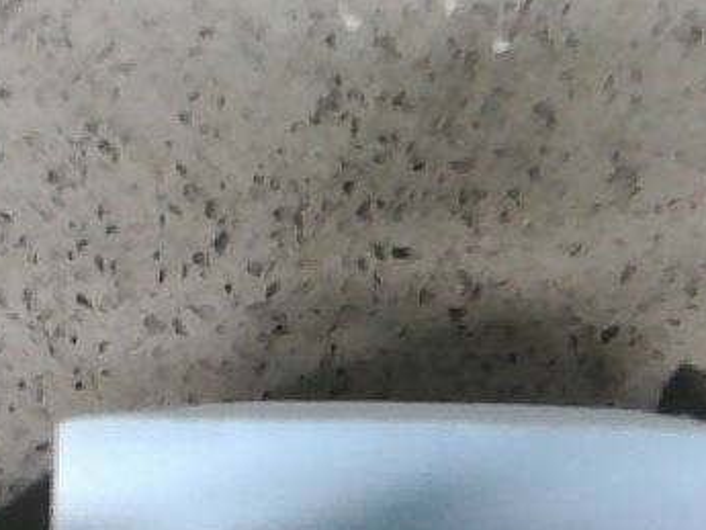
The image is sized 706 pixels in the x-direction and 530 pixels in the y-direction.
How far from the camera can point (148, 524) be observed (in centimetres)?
8.4

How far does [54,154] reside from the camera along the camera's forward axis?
15.4cm

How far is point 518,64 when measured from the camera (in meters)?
0.152

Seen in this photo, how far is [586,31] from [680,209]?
3.1 centimetres

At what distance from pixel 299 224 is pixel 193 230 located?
0.052ft

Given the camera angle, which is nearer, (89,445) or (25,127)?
(89,445)

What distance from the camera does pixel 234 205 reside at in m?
0.152

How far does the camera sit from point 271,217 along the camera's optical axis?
0.151m

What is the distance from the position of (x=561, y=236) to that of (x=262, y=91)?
5.0cm

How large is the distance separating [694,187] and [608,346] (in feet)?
0.091

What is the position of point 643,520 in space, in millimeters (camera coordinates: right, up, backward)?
(23, -21, -79)

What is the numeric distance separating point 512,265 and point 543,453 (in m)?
0.070

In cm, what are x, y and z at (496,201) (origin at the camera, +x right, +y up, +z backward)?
(2.2, 1.0, -15.0)

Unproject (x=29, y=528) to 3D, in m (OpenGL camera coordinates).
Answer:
(-0.028, -0.023, -0.089)

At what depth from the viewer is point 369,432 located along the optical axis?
8.2cm

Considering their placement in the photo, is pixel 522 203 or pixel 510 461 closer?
pixel 510 461

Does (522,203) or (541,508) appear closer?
(541,508)

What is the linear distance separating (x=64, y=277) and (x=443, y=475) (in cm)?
8.8

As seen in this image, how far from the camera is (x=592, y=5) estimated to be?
0.153m

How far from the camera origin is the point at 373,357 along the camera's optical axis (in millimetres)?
148

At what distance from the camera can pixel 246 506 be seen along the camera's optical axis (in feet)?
0.271
